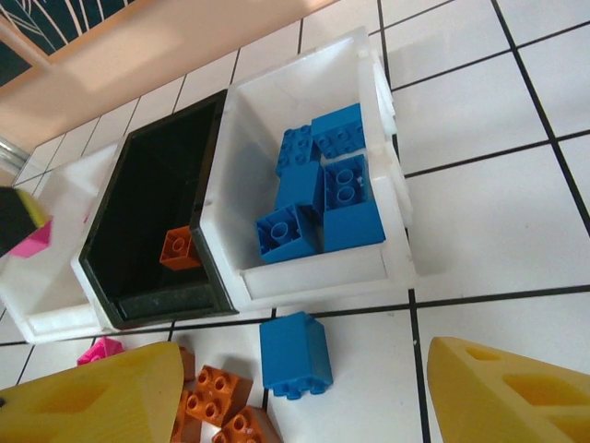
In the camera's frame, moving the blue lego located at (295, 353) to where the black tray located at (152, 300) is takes 10.8 cm to the left, 1.7 cm up and 6.5 cm forward.
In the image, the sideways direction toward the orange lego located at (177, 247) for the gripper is left.
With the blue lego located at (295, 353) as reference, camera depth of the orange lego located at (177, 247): farther.
